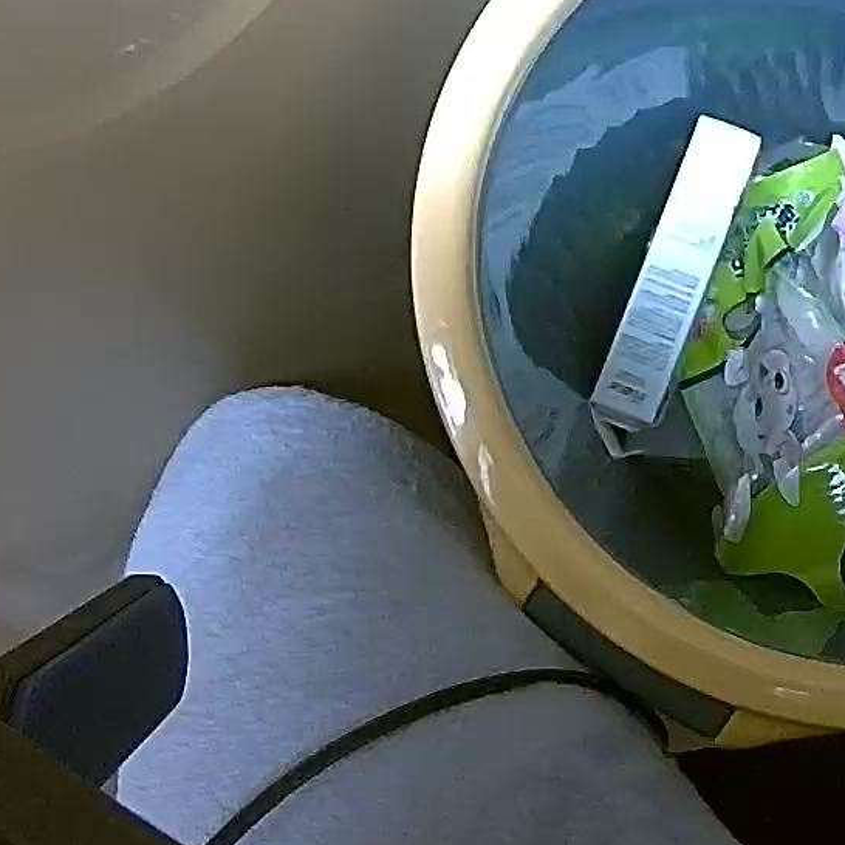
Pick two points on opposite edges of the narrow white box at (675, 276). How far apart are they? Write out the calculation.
Actual size: about 14.1 cm
Opposite edges: (619, 428), (733, 124)
Size in the image = sqrt((733 - 619)^2 + (428 - 124)^2) = 325 px
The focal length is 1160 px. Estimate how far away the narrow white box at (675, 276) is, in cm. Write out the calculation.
Depth = focal length * actual size / size in the image = 1160 * 14.1 / 325 = 50.3 cm
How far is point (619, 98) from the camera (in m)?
0.468
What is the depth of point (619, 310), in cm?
52.1
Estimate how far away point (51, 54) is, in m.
0.233
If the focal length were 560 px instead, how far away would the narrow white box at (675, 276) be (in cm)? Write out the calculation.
Depth = focal length * actual size / size in the image = 560 * 14.1 / 325 = 24.3 cm
